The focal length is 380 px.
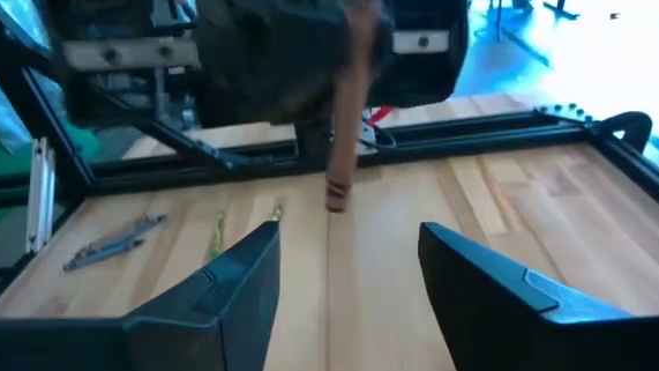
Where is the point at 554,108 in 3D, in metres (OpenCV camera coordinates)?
(0.326, -0.112, 0.544)

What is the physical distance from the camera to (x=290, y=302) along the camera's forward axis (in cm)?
35.6

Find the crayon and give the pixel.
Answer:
(345, 135)

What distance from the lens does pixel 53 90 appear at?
0.483m

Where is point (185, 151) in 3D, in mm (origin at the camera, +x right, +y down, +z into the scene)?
(-200, -46, 516)

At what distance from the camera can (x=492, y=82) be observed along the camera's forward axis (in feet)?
8.736

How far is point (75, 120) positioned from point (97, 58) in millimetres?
29

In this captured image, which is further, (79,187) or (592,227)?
(79,187)

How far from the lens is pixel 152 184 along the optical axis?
0.553m

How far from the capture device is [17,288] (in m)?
0.422

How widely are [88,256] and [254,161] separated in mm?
238

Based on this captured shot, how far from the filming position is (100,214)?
52.4 cm

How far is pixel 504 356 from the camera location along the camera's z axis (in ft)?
0.225

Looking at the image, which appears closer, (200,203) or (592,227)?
(592,227)

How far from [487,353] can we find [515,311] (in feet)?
0.047

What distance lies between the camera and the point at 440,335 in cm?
30.8

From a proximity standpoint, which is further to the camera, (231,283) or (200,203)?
(200,203)

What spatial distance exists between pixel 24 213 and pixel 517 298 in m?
0.691
